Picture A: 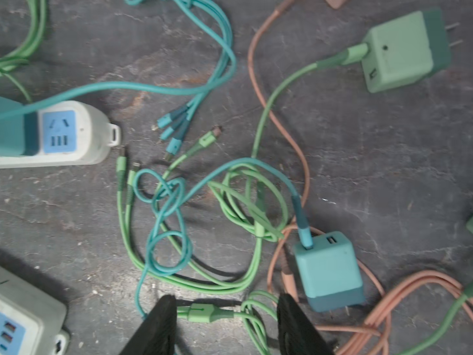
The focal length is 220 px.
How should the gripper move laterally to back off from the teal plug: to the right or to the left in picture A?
left
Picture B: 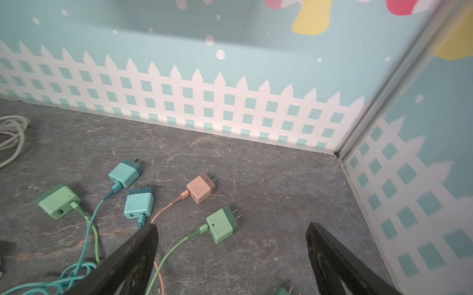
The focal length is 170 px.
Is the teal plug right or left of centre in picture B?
left
